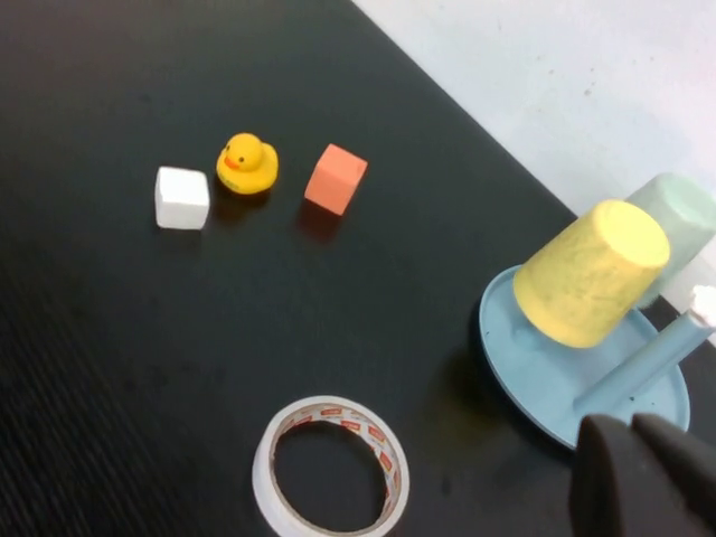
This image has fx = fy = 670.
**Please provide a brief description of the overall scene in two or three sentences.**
A dark surface holds a white cube, a yellow toy duck, an orange block and a roll of tape. To the right, a light blue stand with a round base and a post holds a yellow cup and a pale green cup. A pale surface is visible in the upper right, and part of a dark gripper appears at the lower right edge.

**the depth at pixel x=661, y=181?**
52.3 centimeters

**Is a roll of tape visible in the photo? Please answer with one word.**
Yes

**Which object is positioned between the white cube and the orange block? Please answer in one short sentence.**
The yellow toy duck is between the white cube and the orange block.

